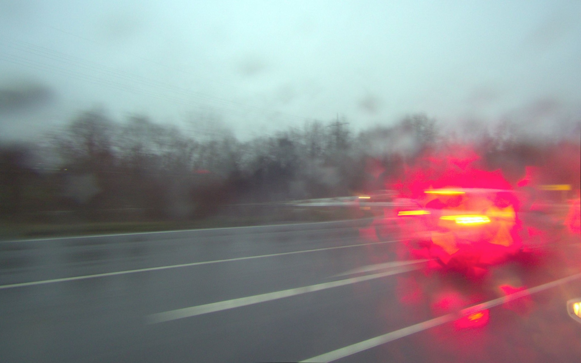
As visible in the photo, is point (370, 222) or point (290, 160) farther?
point (290, 160)

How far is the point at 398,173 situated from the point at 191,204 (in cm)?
5185

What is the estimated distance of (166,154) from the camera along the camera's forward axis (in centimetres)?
2081

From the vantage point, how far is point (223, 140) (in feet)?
81.5

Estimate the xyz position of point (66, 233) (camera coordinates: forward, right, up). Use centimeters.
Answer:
(814, -619, -130)

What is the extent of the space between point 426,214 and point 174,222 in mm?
7698

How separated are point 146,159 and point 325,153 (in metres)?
38.8

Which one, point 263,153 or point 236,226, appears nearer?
point 236,226

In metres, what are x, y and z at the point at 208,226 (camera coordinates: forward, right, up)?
(9.19, -2.61, -1.27)

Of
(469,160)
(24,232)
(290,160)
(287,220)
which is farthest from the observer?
(469,160)

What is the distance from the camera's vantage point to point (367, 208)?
16508mm

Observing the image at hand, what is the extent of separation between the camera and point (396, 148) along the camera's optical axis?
60.1m

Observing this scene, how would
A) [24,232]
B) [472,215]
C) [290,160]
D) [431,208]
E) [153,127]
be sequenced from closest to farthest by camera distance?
[472,215] → [431,208] → [24,232] → [153,127] → [290,160]

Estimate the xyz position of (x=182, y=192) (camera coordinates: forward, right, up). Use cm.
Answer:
(1650, -611, -47)

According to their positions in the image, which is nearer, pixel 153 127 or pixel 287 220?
pixel 287 220

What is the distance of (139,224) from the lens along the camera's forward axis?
30.0 ft

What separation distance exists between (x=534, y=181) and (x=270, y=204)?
26.5m

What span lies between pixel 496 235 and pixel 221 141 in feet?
71.4

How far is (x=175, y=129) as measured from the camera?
23.6m

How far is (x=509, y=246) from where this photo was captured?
5.89m

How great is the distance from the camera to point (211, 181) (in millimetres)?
20598

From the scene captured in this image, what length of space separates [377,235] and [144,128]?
18.0m

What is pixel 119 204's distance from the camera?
13.4 meters
